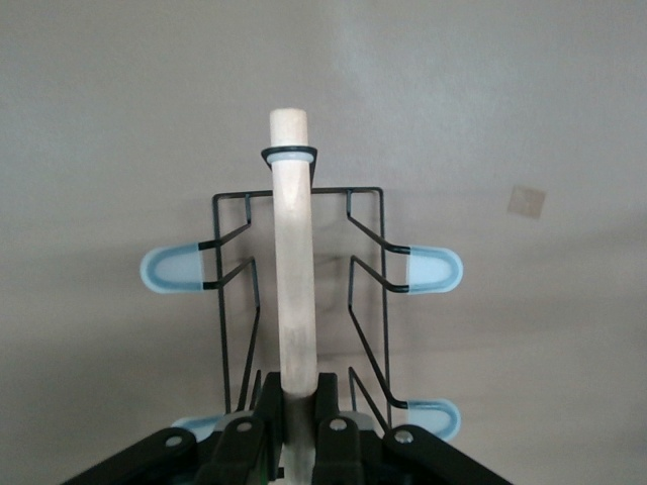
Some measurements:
[request] Estimate the extra distance from the camera to the spot at pixel column 627, row 416 compared with the spot at pixel column 349, row 41.
A) 6.6 centimeters
B) 3.2 centimeters
[reply] A) 6.6 centimeters
[request] Depth to the spot at pixel column 174, row 179, please.
A) 44.9 centimeters
B) 31.2 centimeters
[reply] B) 31.2 centimeters
[request] please estimate depth for the spot at pixel column 380, row 379
A) 48.4 centimeters
B) 33.5 centimeters
C) 70.0 centimeters
D) 101.0 centimeters
[reply] B) 33.5 centimeters
[request] The spot at pixel column 627, row 416 is how far from the spot at pixel column 174, row 179?
A) 46.0 centimeters
B) 81.3 centimeters
[reply] A) 46.0 centimeters
